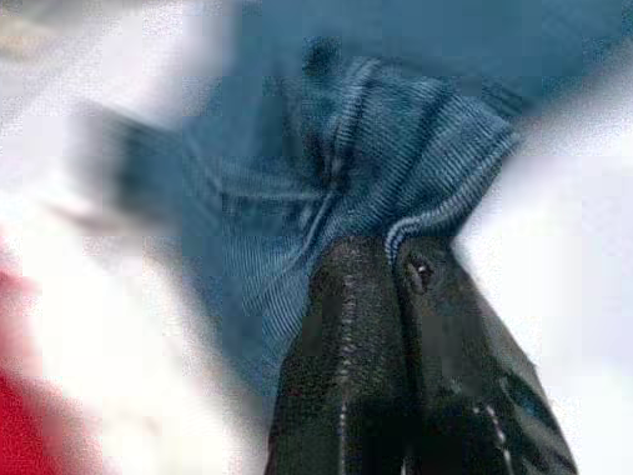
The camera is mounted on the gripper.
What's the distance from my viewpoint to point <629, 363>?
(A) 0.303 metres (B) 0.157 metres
(B)
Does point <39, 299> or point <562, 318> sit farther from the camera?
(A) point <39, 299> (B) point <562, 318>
(A)
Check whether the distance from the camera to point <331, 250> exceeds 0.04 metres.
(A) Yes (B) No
(A)
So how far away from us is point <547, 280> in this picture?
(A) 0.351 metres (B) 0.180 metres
(B)
